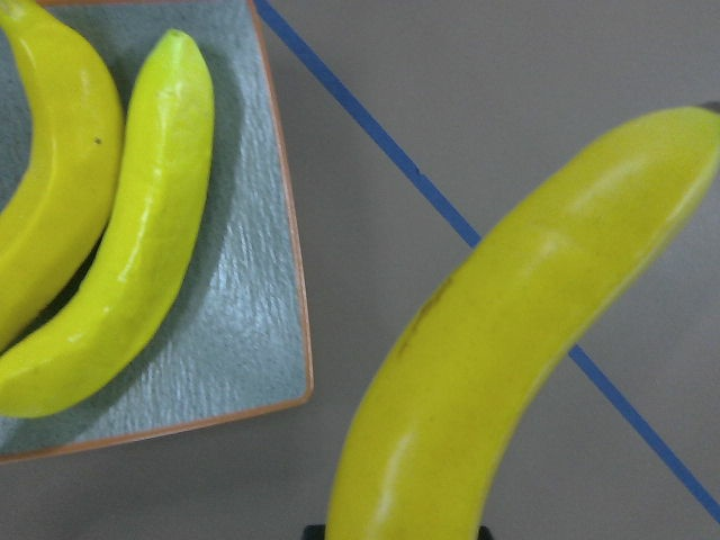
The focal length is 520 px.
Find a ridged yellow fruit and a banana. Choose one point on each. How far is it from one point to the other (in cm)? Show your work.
Ridged yellow fruit: at (69, 359), depth ≈ 23.4 cm
Banana: at (446, 399), depth ≈ 12.7 cm
Offset across the image ≈ 15.1 cm
Depth offset = 23.4 - 12.7 = 10.7 cm
Distance = √(offset across the image² + depth offset²) = √(15.1² + 10.7²) = 18.5 cm
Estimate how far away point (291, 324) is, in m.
0.27
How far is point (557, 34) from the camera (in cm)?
36.6
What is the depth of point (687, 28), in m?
0.39
